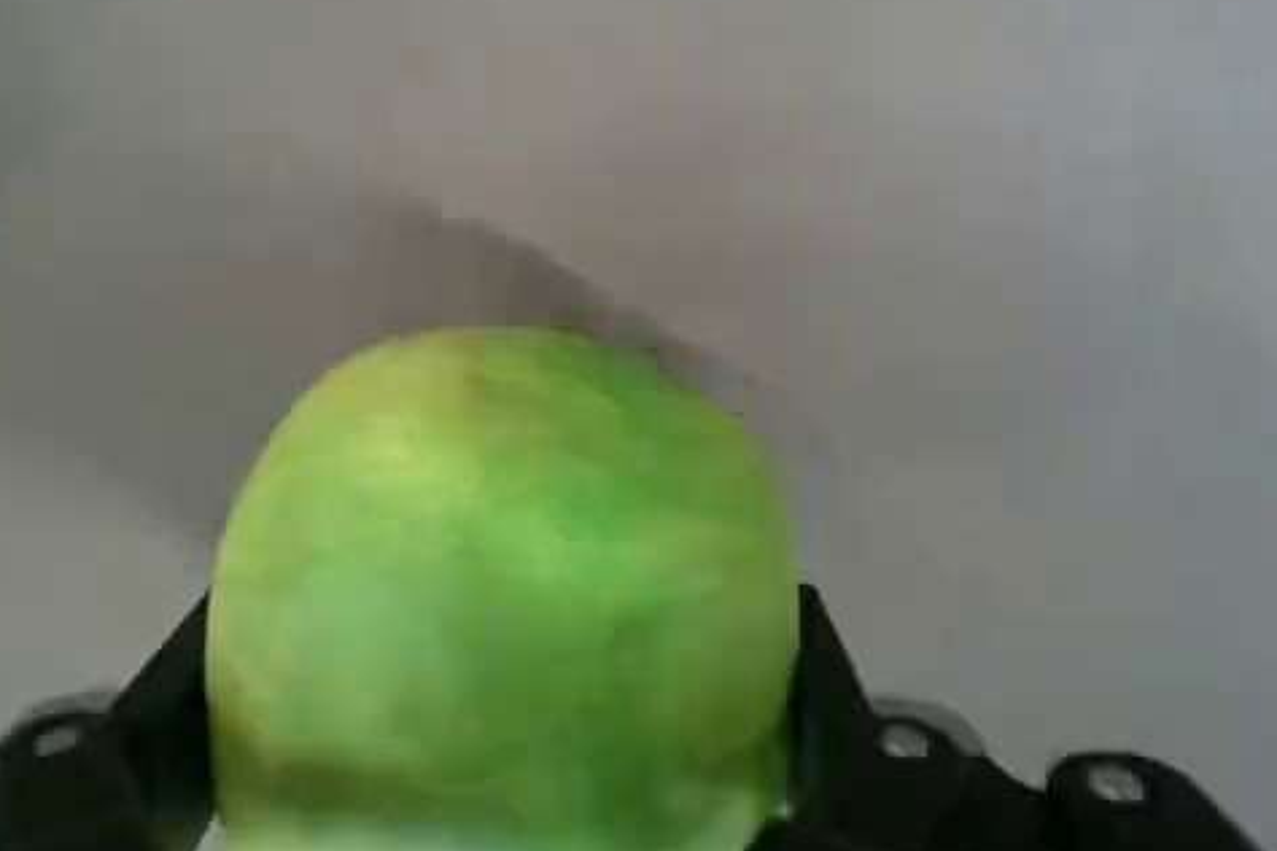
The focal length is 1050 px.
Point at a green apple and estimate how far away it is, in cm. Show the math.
Position in the image: (502, 639)
Endpoints: (211, 618), (796, 618)
Size in pixels = 796 - 211 = 585 px
Actual size ≈ 6.8 cm
Distance from the camera = focal length × actual size / size in pixels = 1050 × 6.8 / 585 = 12.2 cm
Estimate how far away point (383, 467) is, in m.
0.125
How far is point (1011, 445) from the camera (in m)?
0.185
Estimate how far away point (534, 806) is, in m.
0.114
